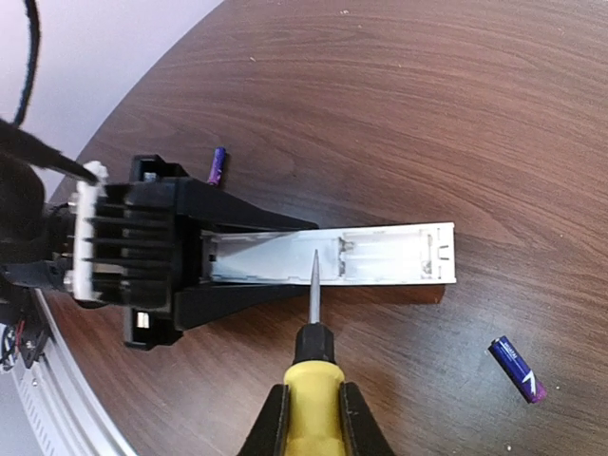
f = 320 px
Could you work out the distance between the screwdriver at column 313, row 375 and the remote control at column 380, row 255? Spell it out. Nine centimetres.
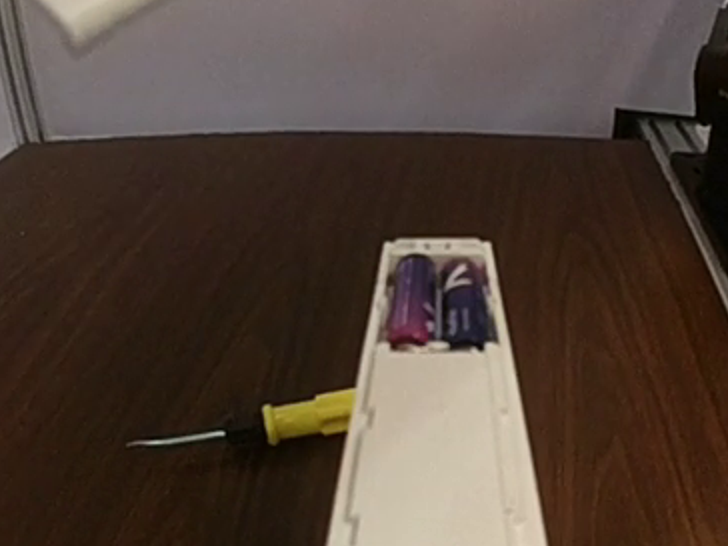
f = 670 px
Could you work out the distance between point column 351, row 73 and point column 459, row 57? Spell it out. Twelve centimetres.
